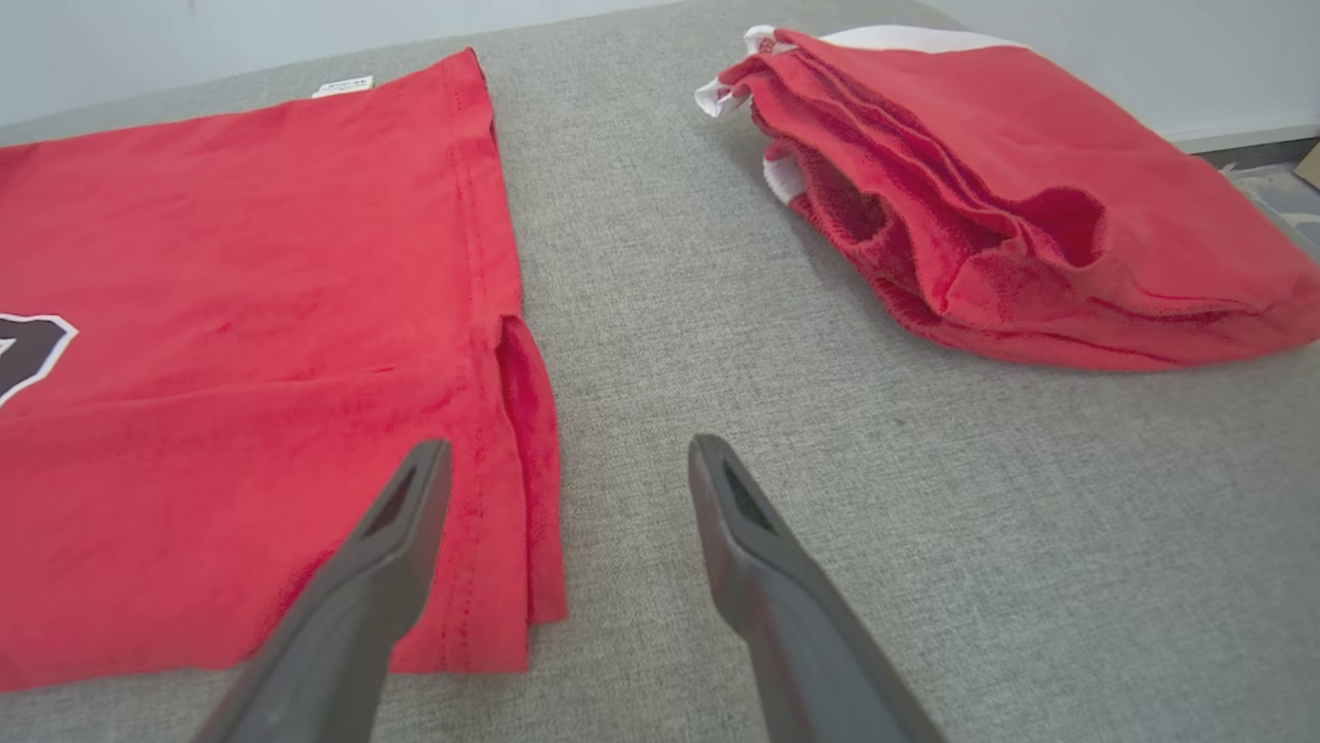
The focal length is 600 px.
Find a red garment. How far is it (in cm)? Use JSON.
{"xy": [1056, 245], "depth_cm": 13.6}
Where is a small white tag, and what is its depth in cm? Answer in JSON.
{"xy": [360, 84], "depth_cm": 27.9}
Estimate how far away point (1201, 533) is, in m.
0.14
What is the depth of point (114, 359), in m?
0.18
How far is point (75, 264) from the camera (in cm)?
20.7
